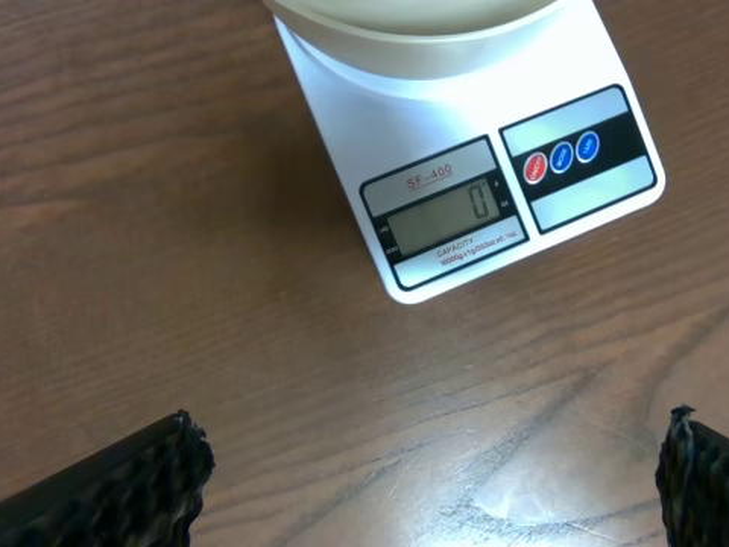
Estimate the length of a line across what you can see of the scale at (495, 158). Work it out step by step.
True size ≈ 14.9 cm
Edges: (336, 166), (615, 51)
Size in the image = √((615 - 336)² + (166 - 51)²) = 302 px
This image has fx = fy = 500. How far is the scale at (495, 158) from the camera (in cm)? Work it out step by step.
Distance from the camera = focal length · true size / size in the image = 500 · 14.9 / 302 = 24.7 cm
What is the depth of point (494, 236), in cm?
23.7
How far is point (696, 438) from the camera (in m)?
0.090
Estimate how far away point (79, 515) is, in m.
0.067
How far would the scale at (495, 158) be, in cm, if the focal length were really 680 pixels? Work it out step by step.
Distance from the camera = focal length · true size / size in the image = 680 · 14.9 / 302 = 33.5 cm
